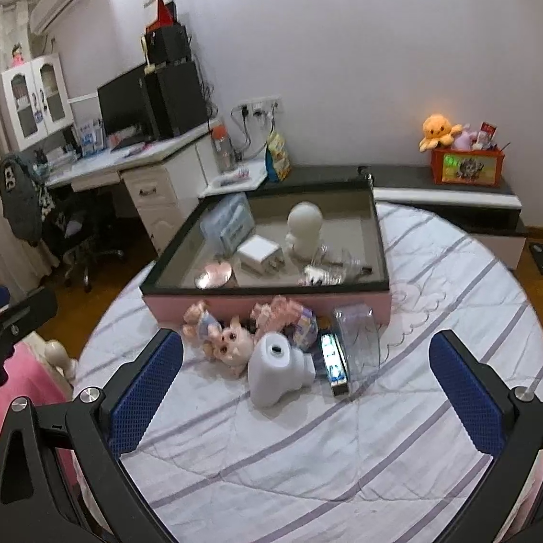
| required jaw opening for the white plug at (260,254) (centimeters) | 6 |
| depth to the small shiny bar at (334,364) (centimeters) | 24 |
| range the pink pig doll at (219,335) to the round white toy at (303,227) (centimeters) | 17 |
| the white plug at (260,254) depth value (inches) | 15 |
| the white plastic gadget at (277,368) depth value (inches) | 9 |
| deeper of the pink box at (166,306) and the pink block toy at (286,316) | pink box |
